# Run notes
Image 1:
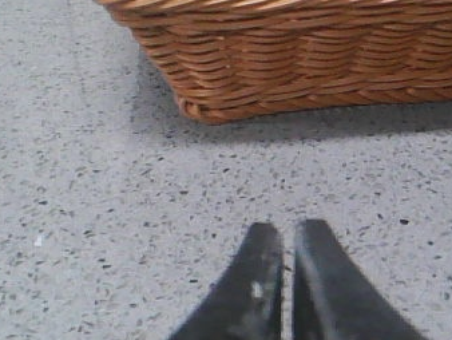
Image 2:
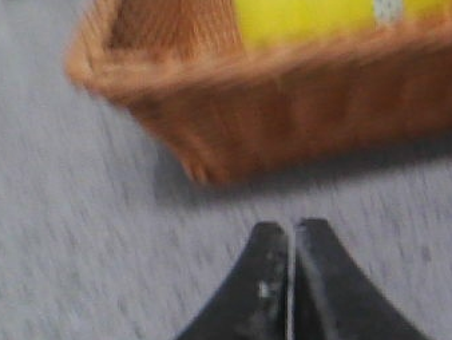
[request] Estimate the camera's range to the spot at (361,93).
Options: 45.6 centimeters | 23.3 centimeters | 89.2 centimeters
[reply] 23.3 centimeters
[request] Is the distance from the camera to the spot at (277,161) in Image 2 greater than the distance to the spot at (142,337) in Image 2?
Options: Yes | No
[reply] Yes
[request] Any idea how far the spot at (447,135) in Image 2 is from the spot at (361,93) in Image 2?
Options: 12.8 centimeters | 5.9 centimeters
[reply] 5.9 centimeters
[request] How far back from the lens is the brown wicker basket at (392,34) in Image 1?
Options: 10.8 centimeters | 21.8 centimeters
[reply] 21.8 centimeters
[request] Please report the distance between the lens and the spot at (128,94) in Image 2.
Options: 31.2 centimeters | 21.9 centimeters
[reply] 21.9 centimeters
